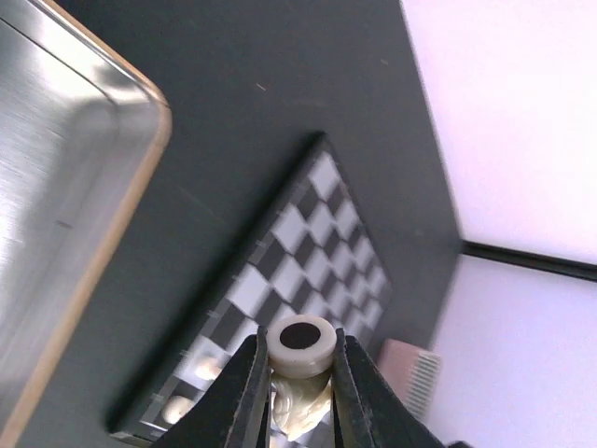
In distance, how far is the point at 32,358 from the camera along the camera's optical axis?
0.492 feet

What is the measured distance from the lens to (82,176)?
193mm

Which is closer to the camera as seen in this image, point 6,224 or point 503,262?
point 6,224

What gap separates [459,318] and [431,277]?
22.0 centimetres

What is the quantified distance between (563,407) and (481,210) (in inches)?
16.22

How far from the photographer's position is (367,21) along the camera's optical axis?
1.266 feet

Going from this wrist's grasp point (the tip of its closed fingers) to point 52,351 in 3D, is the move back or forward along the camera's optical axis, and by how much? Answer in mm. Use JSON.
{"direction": "forward", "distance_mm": 51}

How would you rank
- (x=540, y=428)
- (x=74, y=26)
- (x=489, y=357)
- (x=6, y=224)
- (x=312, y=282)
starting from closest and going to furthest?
(x=74, y=26) → (x=6, y=224) → (x=312, y=282) → (x=540, y=428) → (x=489, y=357)

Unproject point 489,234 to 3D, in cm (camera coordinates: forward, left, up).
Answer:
(87.3, -45.3, -2.0)

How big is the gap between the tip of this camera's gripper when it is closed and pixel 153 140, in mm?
120

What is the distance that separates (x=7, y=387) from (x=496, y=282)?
0.927 metres

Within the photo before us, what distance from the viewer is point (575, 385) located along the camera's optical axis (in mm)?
703

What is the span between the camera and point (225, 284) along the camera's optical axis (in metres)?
0.269

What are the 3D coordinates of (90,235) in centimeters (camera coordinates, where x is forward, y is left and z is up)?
(16.4, 9.5, -0.4)

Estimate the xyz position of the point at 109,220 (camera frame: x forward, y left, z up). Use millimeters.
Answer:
(159, 83, 3)

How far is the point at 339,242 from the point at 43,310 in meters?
0.272

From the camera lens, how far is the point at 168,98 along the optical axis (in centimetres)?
22.6

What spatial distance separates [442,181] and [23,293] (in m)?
0.643

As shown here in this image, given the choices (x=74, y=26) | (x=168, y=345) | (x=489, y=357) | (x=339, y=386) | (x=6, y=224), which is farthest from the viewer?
(x=489, y=357)

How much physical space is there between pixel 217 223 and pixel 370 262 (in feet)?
0.779

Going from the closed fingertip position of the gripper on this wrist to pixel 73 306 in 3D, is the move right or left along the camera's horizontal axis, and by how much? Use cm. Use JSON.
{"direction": "left", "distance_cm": 9.4}

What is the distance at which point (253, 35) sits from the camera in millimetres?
270

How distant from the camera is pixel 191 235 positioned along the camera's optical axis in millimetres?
257

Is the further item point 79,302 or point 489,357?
point 489,357

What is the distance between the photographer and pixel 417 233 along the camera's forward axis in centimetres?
60.8

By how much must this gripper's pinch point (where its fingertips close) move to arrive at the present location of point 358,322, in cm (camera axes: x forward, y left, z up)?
(35.9, -7.2, -8.6)
